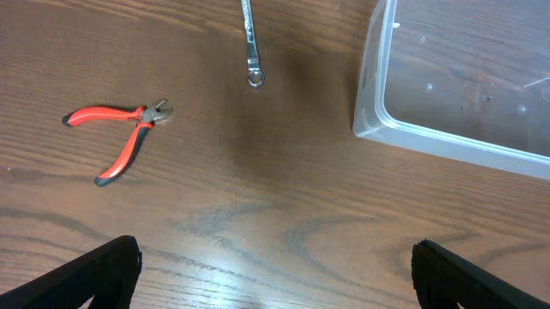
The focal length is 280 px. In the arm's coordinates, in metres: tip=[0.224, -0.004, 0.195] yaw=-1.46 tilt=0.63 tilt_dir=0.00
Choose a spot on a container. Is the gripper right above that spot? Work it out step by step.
Container: at (464, 86)
Where the gripper would land: (259, 218)
Offset right in the picture ≈ 0.243 m
Offset up in the picture ≈ 0.158 m
Picture right, in the arm's axes = (cos(yaw), sin(yaw)) = (cos(-1.46), sin(-1.46)) = (0.111, -0.994)
Picture up, in the arm's axes = (-sin(yaw), cos(yaw)) = (0.994, 0.111)
Move = offset right * picture right + offset up * picture up = 0.243 * (0.111, -0.994) + 0.158 * (0.994, 0.111) = (0.184, -0.224) m
Target = tip + move = (0.224, -0.004) + (0.184, -0.224) = (0.408, -0.228) m
Length of the move = sqrt(0.184^2 + (-0.224)^2) = 0.290 m
Lined up (within 0.02 m)? 0.290 >= 0.02, so no
